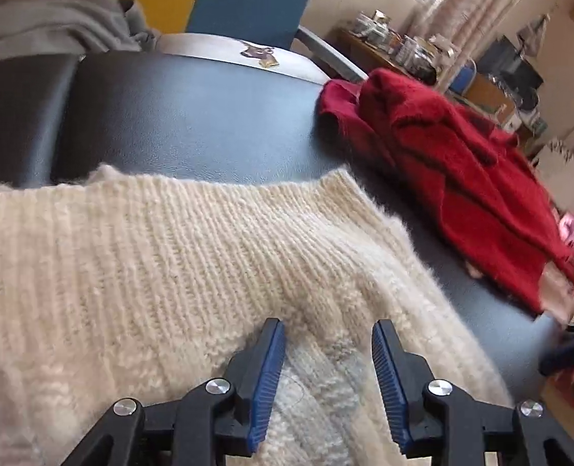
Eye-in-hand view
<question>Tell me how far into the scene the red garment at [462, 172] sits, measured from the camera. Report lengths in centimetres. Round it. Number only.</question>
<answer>32</answer>
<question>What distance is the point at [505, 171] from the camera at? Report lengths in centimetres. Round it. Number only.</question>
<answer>34</answer>
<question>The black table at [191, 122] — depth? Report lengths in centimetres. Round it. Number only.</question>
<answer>27</answer>
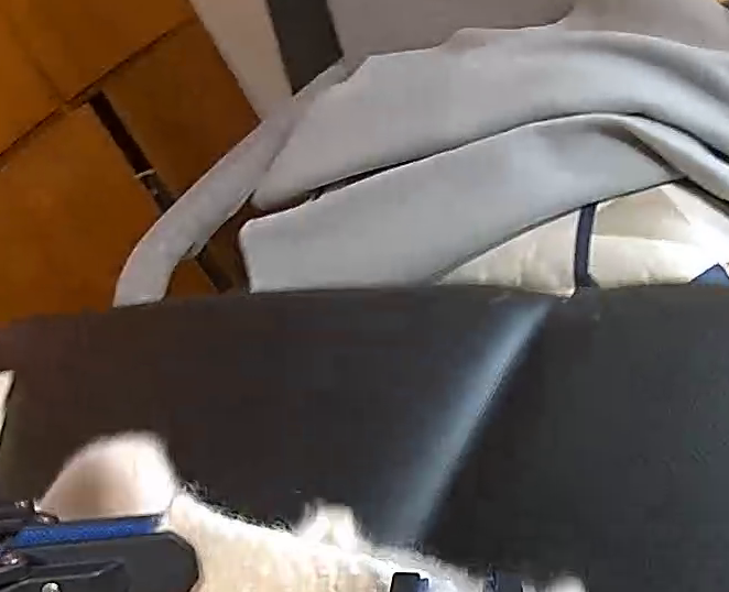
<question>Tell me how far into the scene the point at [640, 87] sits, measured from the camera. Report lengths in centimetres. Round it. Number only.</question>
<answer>51</answer>
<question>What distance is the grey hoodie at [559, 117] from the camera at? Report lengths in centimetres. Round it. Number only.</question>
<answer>54</answer>
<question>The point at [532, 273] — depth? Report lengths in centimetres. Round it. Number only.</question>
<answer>53</answer>
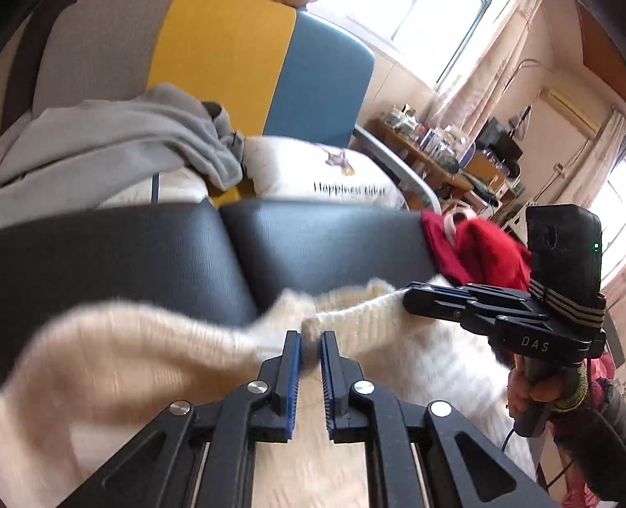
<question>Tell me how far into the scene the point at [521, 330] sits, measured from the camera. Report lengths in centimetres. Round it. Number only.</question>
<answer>10</answer>
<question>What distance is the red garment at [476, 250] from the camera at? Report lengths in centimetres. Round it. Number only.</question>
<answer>37</answer>
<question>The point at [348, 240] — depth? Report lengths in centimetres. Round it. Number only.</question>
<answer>33</answer>
